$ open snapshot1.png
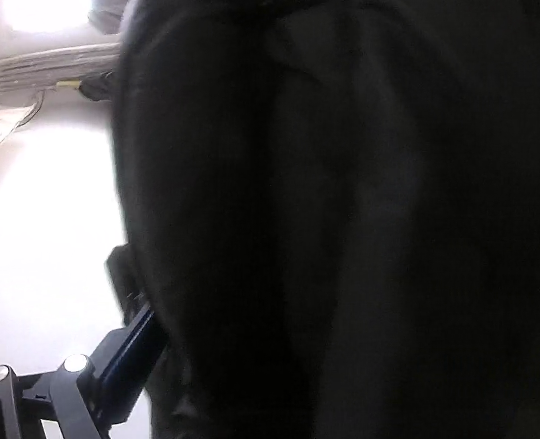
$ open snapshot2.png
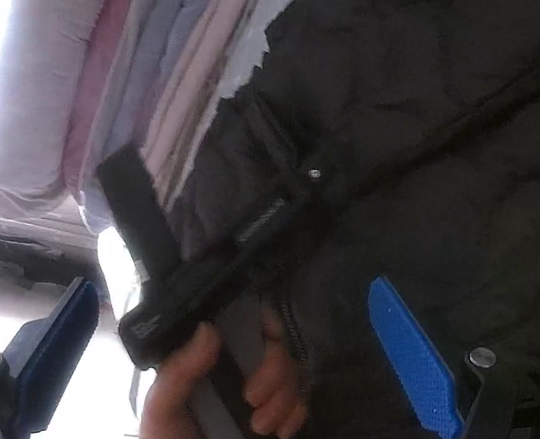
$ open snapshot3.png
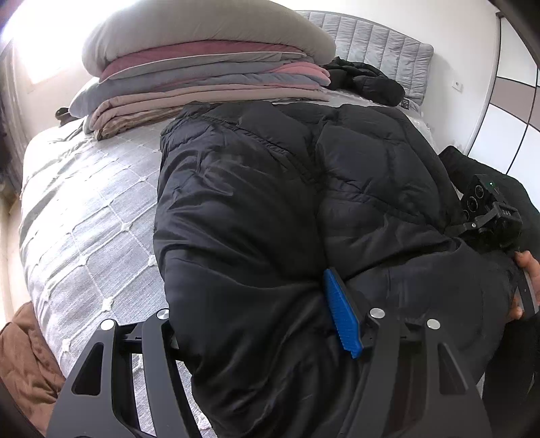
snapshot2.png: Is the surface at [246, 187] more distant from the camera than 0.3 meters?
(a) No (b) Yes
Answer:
b
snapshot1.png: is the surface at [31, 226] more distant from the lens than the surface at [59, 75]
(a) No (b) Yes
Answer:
a
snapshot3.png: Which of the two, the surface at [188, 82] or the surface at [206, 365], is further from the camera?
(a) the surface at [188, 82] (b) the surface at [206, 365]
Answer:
a
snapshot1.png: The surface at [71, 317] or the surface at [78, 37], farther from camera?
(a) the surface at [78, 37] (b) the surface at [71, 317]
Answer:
a
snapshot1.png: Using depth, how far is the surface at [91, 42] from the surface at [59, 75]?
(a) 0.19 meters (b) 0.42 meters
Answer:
b
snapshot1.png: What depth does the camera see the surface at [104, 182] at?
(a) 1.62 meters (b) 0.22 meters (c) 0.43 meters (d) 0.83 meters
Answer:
a
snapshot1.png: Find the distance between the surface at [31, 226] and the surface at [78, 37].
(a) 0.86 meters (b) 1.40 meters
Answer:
b
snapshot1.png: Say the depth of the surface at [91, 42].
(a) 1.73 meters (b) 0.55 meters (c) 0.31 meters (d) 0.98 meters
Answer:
a
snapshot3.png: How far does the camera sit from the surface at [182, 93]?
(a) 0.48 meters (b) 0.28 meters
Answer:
a
